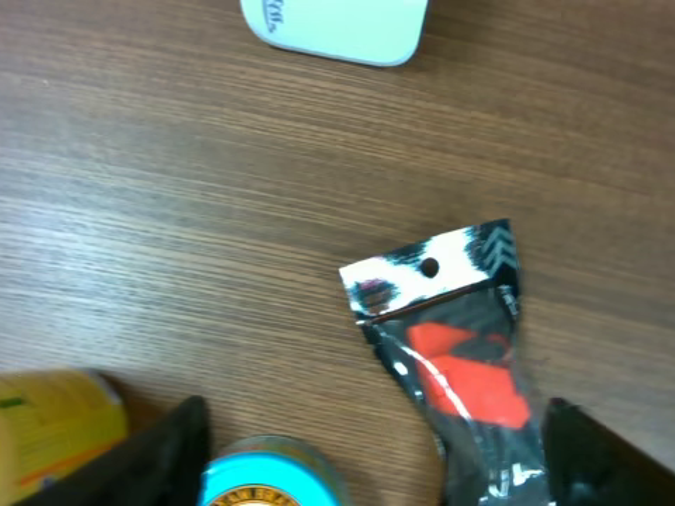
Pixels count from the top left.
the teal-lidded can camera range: 17.3 cm
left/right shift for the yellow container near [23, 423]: 10.7 cm to the left
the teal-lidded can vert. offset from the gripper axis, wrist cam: 7.7 cm down
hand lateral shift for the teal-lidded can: 4.1 cm to the left
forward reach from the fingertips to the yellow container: 3.0 cm
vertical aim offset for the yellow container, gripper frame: 3.3 cm down
